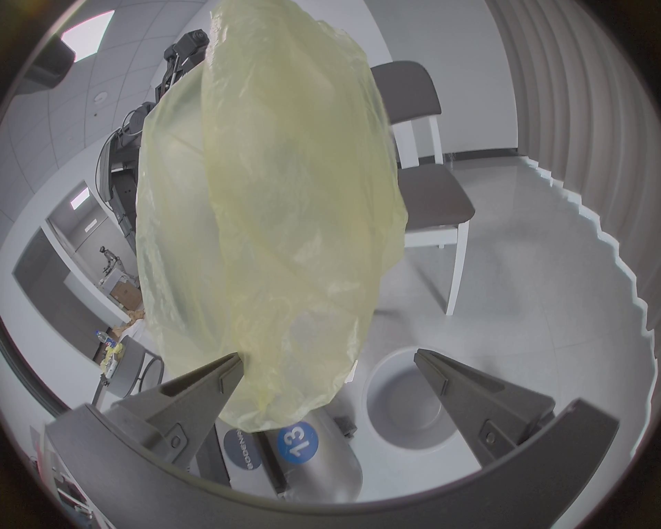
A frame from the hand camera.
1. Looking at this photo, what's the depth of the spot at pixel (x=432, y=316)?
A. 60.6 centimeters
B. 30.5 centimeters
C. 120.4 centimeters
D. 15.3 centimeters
A
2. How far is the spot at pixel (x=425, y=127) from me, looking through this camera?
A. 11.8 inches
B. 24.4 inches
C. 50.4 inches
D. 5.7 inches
C
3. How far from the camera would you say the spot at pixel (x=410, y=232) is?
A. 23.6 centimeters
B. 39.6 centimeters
B
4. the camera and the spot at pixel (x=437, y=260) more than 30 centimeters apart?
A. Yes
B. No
A
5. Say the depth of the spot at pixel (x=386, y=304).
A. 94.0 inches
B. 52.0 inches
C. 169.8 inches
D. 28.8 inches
D
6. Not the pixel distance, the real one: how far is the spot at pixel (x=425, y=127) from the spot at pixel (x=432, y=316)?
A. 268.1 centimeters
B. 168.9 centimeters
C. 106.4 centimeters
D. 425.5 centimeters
B
